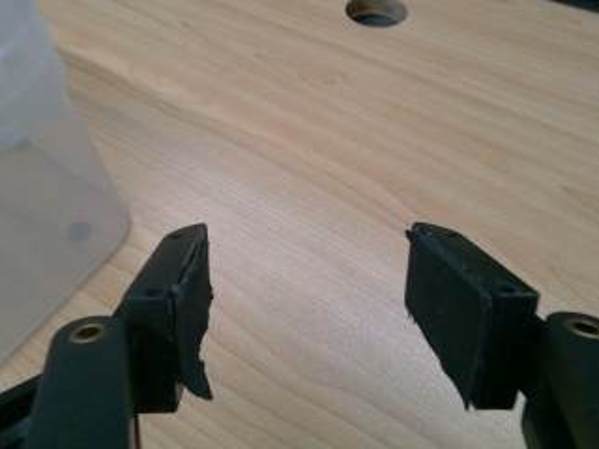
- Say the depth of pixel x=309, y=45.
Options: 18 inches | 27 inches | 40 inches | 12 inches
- 12 inches
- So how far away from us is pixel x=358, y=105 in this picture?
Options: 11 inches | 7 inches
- 11 inches
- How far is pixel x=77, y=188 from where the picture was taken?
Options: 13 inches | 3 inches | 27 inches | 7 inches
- 7 inches
